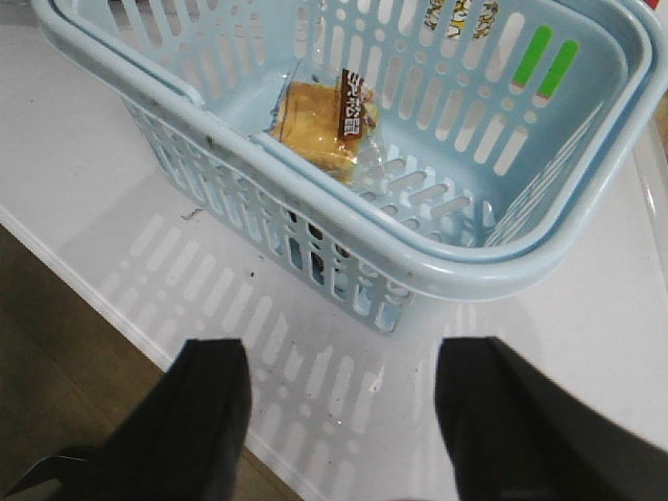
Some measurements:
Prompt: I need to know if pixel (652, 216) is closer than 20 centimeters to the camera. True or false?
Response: false

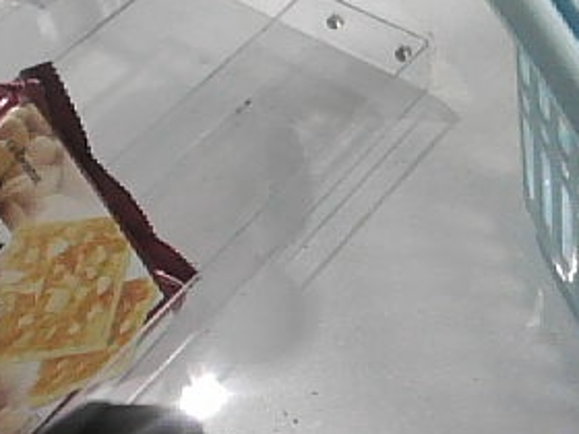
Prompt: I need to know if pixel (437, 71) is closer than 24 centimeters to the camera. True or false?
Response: false

